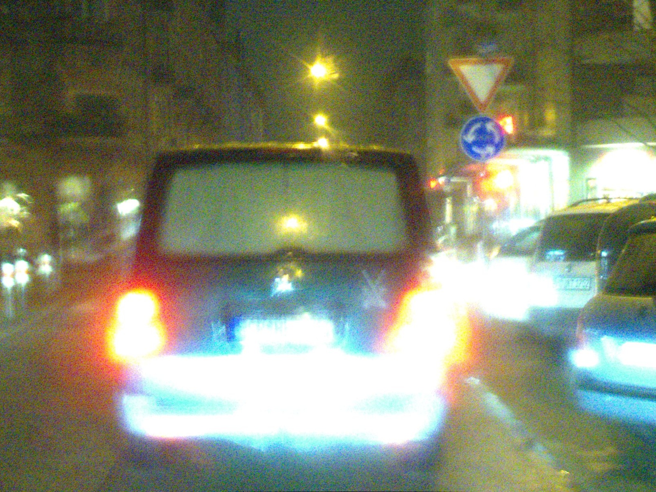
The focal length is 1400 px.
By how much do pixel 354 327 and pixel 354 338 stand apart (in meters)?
0.06

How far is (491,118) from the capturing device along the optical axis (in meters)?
18.3

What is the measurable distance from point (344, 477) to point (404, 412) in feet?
1.56

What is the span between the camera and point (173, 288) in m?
7.48

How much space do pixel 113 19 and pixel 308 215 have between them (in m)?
47.3

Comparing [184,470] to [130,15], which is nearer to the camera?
[184,470]

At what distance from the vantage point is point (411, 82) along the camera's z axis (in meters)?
18.4

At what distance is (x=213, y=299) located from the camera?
7465 mm

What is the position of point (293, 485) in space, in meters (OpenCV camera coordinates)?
(-0.18, 1.26, 7.47)

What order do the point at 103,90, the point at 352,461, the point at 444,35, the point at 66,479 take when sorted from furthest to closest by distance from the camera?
the point at 103,90
the point at 444,35
the point at 66,479
the point at 352,461

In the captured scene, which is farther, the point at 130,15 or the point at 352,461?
the point at 130,15

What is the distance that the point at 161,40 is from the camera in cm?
6648

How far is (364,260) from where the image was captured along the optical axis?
24.6 feet

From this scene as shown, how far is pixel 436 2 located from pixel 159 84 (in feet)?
156

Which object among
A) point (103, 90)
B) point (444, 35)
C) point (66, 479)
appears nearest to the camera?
point (66, 479)

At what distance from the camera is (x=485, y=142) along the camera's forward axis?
18.3 m

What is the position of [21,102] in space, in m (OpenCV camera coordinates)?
(-11.36, -5.28, 52.19)

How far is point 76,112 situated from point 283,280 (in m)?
45.8

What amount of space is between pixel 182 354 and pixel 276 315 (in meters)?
0.54

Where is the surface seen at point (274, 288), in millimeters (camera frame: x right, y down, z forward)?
(-284, 221, 7464)

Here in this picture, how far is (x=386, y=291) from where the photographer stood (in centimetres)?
752

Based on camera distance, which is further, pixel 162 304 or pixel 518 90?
pixel 518 90

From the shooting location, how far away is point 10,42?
51942 mm
